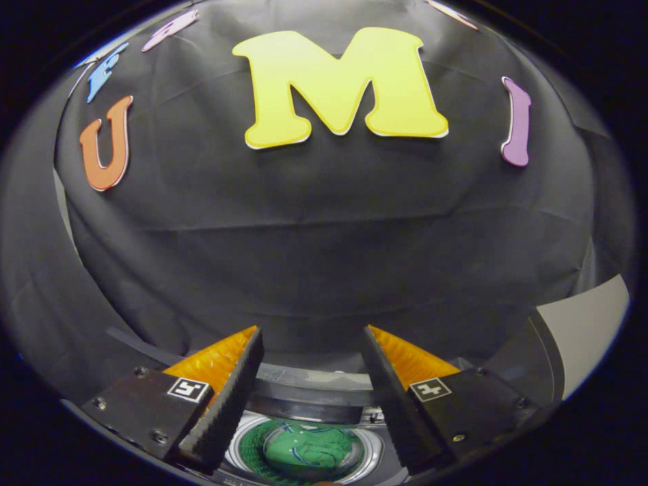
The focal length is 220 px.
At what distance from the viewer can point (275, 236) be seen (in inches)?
17.57

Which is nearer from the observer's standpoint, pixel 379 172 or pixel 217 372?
pixel 217 372

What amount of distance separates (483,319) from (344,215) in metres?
0.67

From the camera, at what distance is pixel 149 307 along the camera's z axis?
63.8 centimetres

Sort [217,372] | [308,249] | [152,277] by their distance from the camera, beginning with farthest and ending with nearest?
[152,277]
[308,249]
[217,372]

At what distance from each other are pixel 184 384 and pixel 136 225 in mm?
628

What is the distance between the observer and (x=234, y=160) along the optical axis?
0.36 m

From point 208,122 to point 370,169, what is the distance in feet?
1.07

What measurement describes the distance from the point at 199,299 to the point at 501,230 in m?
0.88

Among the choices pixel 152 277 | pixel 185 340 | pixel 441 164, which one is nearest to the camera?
pixel 441 164

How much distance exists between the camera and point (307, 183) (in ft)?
1.25

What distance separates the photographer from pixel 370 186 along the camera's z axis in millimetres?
380

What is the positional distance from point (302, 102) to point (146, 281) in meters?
0.76

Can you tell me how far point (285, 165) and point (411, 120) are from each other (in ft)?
0.81

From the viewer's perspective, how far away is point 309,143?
34.1 centimetres

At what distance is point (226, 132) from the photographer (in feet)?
1.08

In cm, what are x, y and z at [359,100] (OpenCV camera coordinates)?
(6.3, -27.2, 28.6)

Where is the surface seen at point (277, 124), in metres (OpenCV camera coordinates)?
(-0.076, -0.233, 0.317)

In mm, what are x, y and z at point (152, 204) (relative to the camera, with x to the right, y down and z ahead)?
(-424, -115, 416)

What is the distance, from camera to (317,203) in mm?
404

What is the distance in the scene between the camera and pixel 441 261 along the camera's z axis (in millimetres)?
467

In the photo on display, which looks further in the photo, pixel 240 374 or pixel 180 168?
pixel 180 168

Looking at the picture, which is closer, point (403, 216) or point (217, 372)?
point (217, 372)
